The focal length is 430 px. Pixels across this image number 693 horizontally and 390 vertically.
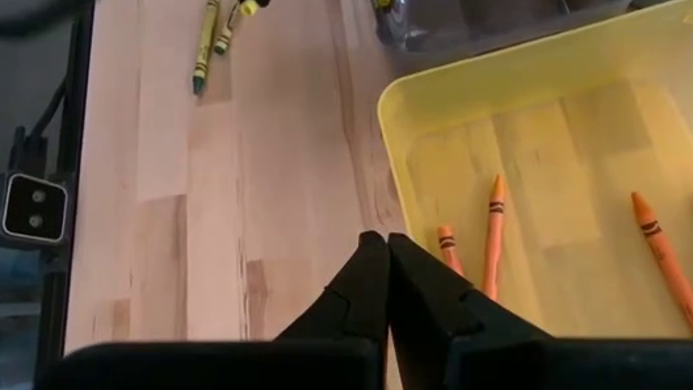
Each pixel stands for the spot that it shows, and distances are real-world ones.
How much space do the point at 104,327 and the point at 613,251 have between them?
333mm

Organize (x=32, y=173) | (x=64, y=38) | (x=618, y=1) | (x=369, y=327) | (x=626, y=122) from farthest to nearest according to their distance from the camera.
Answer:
(x=64, y=38), (x=32, y=173), (x=626, y=122), (x=618, y=1), (x=369, y=327)

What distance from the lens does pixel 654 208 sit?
0.24 meters

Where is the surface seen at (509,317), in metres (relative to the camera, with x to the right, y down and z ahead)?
(0.025, 0.018, 0.064)

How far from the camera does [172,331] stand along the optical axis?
288mm

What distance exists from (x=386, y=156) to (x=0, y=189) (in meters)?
0.26

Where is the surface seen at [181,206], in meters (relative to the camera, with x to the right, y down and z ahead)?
(-0.120, 0.008, 0.312)

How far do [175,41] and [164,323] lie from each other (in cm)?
22.8

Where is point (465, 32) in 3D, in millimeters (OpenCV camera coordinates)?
(85, -117, 298)

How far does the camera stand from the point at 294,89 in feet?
1.04

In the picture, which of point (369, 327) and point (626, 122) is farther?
point (626, 122)

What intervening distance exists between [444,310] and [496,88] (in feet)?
0.72

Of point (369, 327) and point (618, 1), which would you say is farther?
point (618, 1)

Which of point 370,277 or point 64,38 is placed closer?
point 370,277

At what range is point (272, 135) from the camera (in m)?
0.31

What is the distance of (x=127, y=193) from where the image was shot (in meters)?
0.33

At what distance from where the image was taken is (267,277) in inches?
11.17

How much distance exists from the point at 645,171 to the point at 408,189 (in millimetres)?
140

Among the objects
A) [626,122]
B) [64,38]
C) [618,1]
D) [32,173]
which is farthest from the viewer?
[64,38]

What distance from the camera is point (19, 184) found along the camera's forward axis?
29.0 cm

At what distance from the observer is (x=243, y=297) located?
28.3 cm

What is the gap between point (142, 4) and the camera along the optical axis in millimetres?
376

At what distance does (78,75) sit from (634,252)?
0.44 metres
